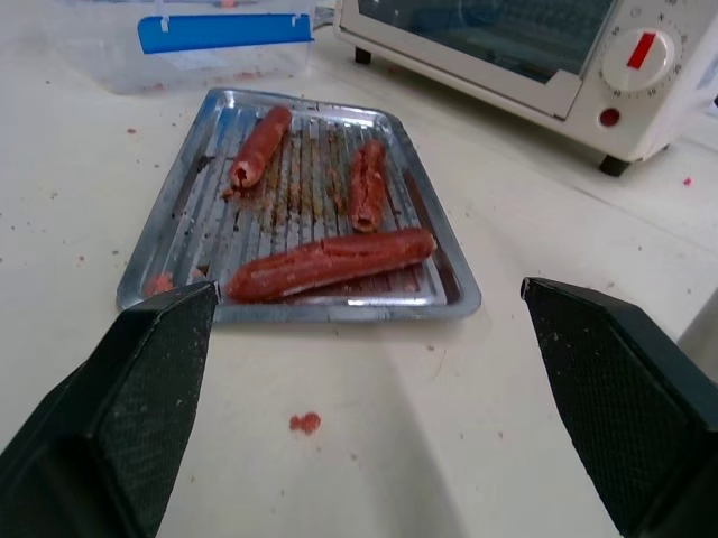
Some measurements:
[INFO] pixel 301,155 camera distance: 27.8 cm
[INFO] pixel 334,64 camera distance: 47.0 cm
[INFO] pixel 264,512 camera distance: 12.2 cm
